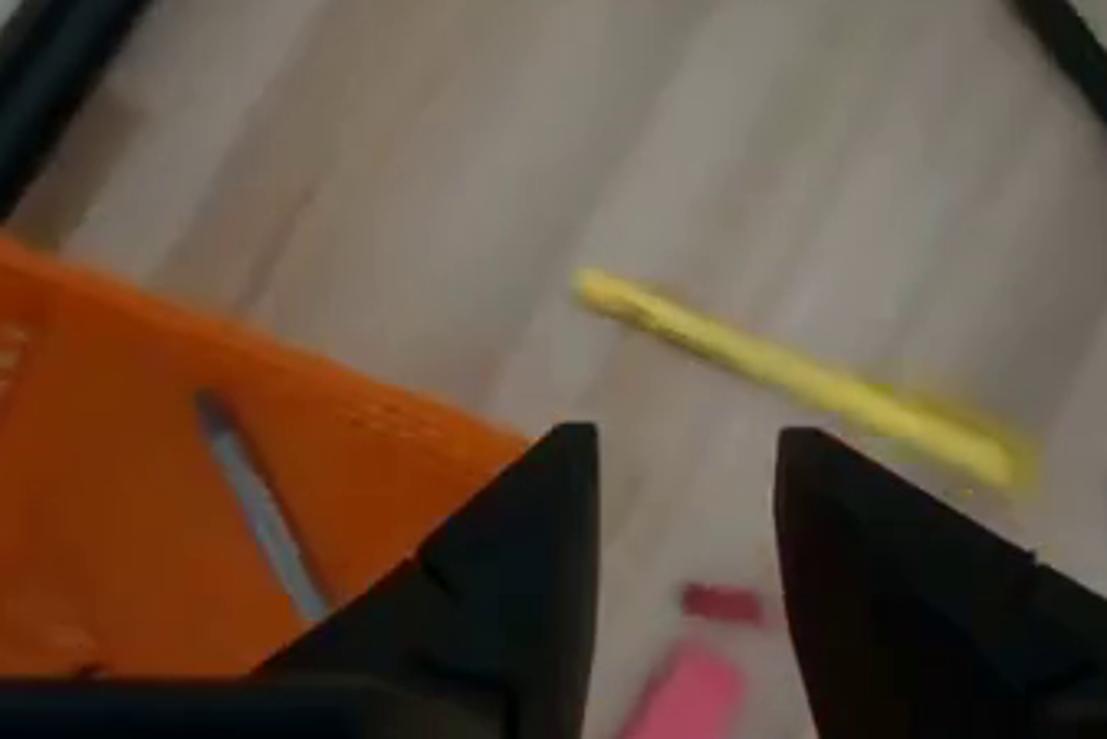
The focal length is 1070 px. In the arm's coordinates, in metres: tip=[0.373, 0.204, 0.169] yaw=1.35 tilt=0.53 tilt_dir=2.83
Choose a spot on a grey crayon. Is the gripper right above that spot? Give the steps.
Grey crayon: pixel (264, 517)
Going straight down, the gripper lands at: (615, 489)
Gap right in the picture: about -0.090 m
Gap up in the picture: about -0.007 m
Picture right, in the arm's axes = (cos(yaw), sin(yaw)) = (cos(1.35), sin(1.35)) = (0.219, 0.976)
Picture up, in the arm's axes = (-sin(yaw), cos(yaw)) = (-0.976, 0.219)
Move = gap right * picture right + gap up * picture up = -0.090 * (0.219, 0.976) + (-0.007) * (-0.976, 0.219) = (-0.013, -0.089) m
New position = tip + move = (0.373, 0.204) + (-0.013, -0.089) = (0.360, 0.115) m
Length of the move = sqrt((-0.013)^2 + (-0.089)^2) = 0.090 m
Lined up (within 0.02 m)? 0.090 >= 0.02, so no
